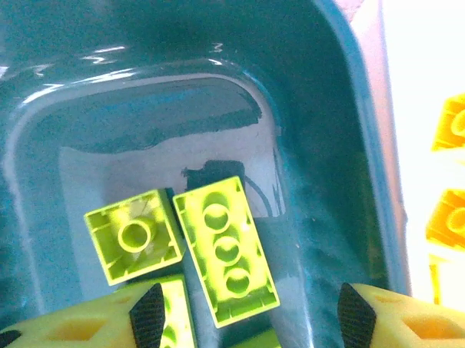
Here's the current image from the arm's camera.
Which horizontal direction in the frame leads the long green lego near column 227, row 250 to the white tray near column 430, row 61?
right

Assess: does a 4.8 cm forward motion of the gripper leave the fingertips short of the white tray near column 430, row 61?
yes

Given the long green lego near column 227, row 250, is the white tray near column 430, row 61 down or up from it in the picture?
up

